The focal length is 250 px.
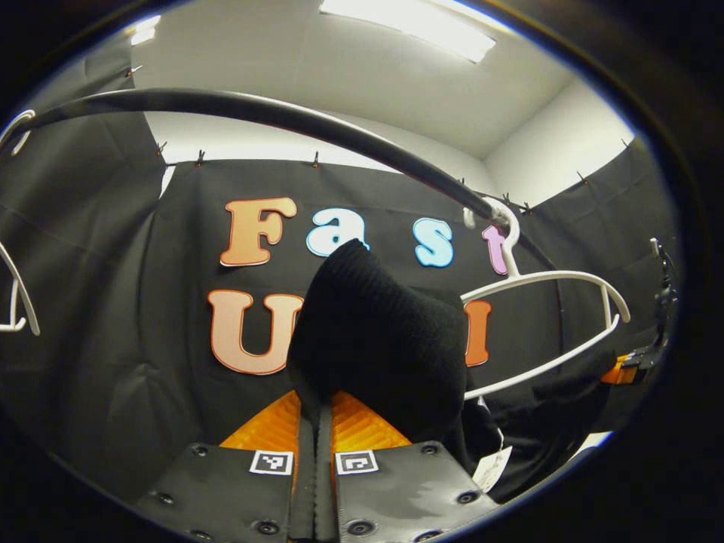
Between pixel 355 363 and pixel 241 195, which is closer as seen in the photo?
pixel 355 363

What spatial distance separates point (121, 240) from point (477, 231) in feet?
4.66

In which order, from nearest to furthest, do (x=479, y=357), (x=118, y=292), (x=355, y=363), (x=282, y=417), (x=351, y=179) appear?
1. (x=282, y=417)
2. (x=355, y=363)
3. (x=118, y=292)
4. (x=479, y=357)
5. (x=351, y=179)

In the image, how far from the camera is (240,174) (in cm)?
86.9

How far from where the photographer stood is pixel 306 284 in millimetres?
755

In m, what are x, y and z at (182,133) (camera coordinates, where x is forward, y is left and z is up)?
(0.912, 1.016, 0.979)

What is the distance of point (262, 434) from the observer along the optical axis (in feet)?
0.24

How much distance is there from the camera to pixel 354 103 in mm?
1547

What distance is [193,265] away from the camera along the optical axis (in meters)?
0.70

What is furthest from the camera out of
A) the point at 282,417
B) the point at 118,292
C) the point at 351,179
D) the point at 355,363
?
the point at 351,179

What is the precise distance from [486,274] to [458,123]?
173.5 cm

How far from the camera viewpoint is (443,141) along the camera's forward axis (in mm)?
1901

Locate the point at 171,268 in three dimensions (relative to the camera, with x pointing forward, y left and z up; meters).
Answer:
(0.660, 0.667, 0.013)

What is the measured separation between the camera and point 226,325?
66.3cm

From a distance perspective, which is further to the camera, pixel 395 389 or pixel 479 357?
pixel 479 357

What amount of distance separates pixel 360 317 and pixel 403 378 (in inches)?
2.09

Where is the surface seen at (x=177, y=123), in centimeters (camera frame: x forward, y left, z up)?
(93.3, 112.6, 114.4)

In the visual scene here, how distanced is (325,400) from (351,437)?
32 millimetres

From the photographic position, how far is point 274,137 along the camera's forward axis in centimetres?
109.8

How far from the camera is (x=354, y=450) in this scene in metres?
0.07

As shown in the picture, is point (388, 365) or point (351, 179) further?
point (351, 179)

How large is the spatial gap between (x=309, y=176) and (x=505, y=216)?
0.92 m

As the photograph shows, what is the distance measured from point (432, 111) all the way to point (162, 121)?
212.1cm
